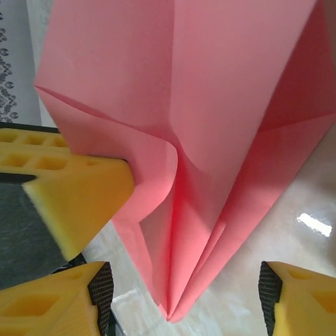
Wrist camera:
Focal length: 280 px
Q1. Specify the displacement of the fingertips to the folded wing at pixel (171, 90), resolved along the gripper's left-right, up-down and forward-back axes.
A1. 0.6 cm to the left, then 5.5 cm up, then 3.7 cm forward

